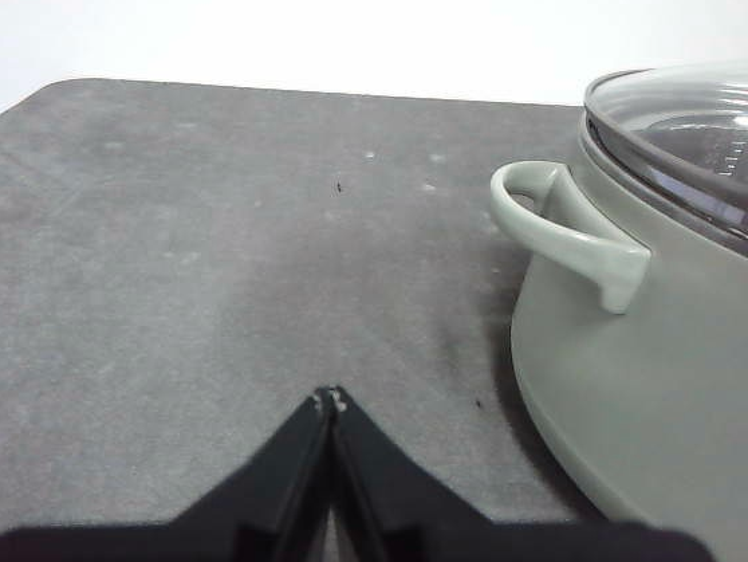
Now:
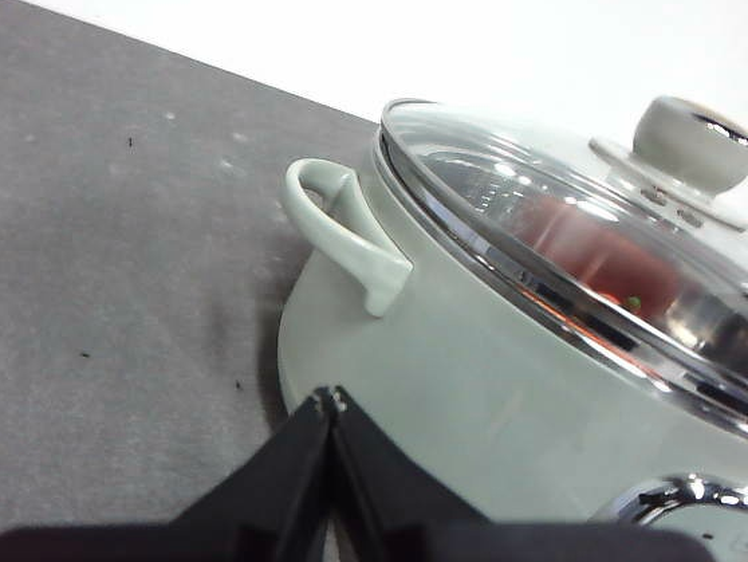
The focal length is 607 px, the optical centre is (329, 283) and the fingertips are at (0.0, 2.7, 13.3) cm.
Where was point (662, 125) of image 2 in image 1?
out of view
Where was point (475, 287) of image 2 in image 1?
[734, 263]
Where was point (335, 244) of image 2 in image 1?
[556, 245]
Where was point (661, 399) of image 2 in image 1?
out of view
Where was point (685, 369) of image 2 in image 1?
out of view
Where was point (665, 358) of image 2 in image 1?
out of view
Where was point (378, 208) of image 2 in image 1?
[598, 197]
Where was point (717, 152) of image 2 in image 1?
out of view
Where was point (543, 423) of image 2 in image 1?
out of view
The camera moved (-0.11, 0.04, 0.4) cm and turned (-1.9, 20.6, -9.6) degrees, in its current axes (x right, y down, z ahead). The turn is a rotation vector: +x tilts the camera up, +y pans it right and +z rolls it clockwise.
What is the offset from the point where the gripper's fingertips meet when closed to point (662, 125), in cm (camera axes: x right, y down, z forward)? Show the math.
Match in image 1: out of view, so can't triangulate
Depth: about 23.8 cm
Right of the camera = (x - centre x) * depth / focal length = (662 - 329) * 23.8 / 607 = 13.1 cm
Down from the camera = (y - centre y) * depth / focal length = (125 - 283) * 23.8 / 607 = -6.2 cm
Offset = (right, down, depth) - fingertips = (13.1, -6.2, 23.8) - (0.0, 2.7, 13.3) = (13.1, -8.9, 10.5) cm
Would closing now pinch that exact spot? no
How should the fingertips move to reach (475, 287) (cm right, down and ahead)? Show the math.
Match in image 1: (734, 263)
Lens distortion: small
With the camera's turn undone = (734, 263) rotated by (1.9, -20.6, 9.6) degrees = (471, 288)
Disparity in x = 471 - 475 = -4 px, too small to triangulate
Depth: about 19.3 cm
Right of the camera = (x - centre x) * depth / focal length = (475 - 329) * 19.3 / 607 = 4.6 cm
Down from the camera = (y - centre y) * depth / focal length = (287 - 283) * 19.3 / 607 = 0.1 cm
Offset = (right, down, depth) - fingertips = (4.6, 0.1, 19.3) - (0.0, 2.7, 13.3) = (4.6, -2.6, 6.0) cm
Would closing now pinch that exact spot? no
